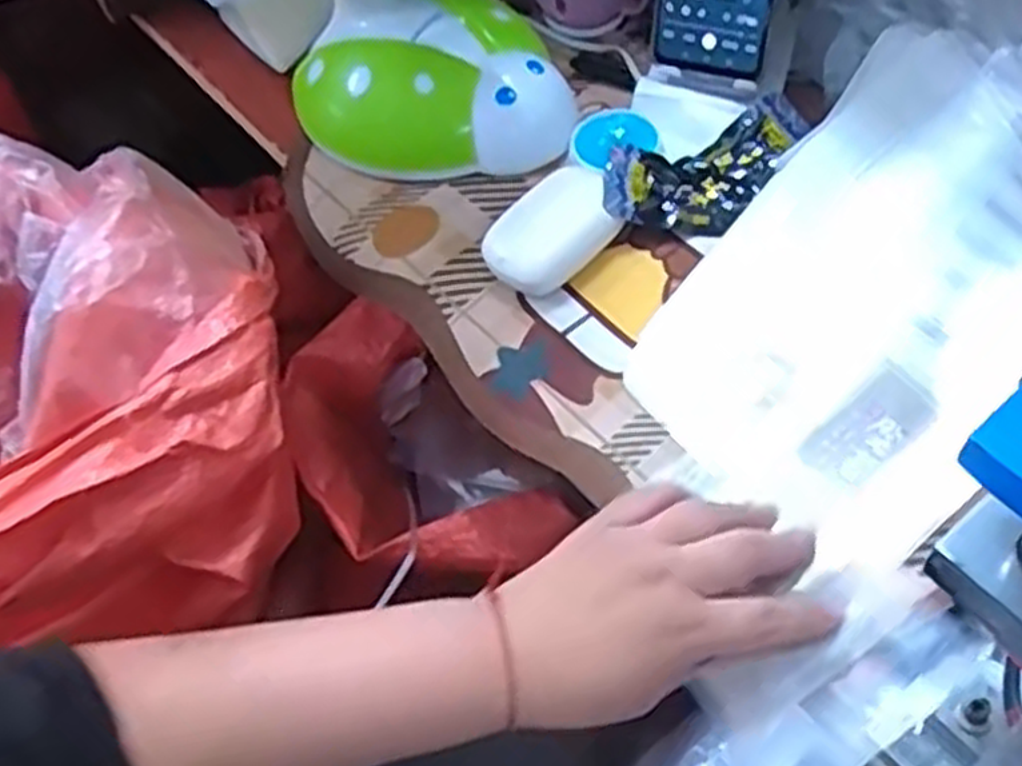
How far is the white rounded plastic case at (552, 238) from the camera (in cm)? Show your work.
Edge pixels: (490, 270), (602, 175)
Real size ≈ 8.8 cm
Apparent size = sqrt((602 - 490)^2 + (270 - 175)^2) = 147 px
Focal length ≈ 940 px
Depth = focal length * real size / apparent size = 940 * 8.8 / 147 = 56.3 cm
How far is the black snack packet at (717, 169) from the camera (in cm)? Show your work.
Edge pixels: (603, 194), (810, 130)
Real size ≈ 13.4 cm
Apparent size = sqrt((810 - 603)^2 + (194 - 130)^2) = 217 px
Depth = focal length * real size / apparent size = 940 * 13.4 / 217 = 58.0 cm
